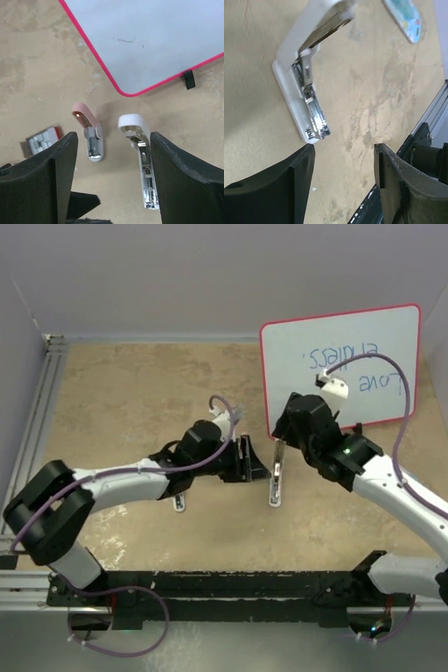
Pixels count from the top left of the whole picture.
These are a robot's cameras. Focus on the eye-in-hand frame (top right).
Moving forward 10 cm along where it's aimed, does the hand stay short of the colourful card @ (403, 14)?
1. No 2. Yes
2. Yes

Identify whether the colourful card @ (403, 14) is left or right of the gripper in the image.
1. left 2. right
2. right

